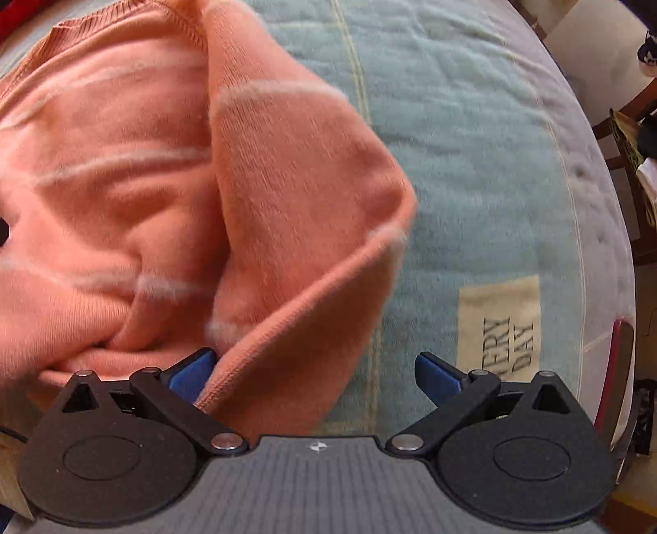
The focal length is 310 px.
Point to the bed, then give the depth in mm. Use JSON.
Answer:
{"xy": [472, 164], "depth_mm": 192}

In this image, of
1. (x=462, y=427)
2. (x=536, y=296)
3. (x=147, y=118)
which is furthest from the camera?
(x=536, y=296)

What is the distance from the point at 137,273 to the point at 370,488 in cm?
15.7

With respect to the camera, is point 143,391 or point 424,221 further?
point 424,221

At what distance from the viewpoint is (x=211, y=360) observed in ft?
0.384

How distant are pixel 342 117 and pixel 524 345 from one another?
0.622ft

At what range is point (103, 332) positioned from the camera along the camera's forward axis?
140mm

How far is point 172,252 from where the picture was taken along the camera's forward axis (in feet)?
0.483

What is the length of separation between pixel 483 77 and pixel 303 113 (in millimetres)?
205

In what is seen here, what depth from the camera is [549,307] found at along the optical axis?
18.5 cm

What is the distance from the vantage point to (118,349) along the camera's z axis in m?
0.145

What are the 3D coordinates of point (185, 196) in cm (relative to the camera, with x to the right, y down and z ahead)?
(-7.5, -4.8, 15.4)

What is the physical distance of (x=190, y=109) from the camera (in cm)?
16.3

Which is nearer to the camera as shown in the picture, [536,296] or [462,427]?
[462,427]

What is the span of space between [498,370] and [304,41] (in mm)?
292

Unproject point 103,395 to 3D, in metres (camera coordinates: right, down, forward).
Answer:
(-0.058, 0.030, 0.063)

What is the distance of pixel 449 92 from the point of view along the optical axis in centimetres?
20.0

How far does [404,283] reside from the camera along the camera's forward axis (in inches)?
6.95

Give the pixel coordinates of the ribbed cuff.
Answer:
(287,321)
